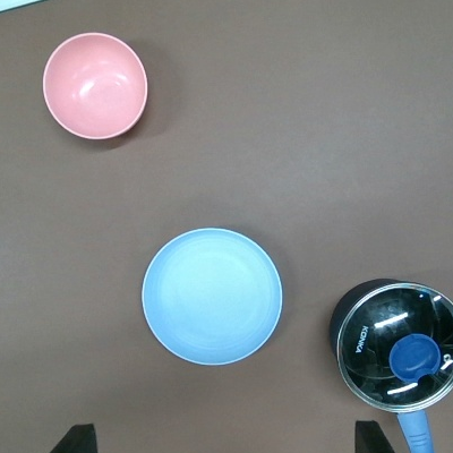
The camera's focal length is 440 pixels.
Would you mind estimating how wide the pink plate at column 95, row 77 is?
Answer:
It's about 137 mm across.
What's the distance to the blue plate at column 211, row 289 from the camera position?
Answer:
Estimated at 635 mm.
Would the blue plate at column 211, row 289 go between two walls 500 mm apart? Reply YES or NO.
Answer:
YES.
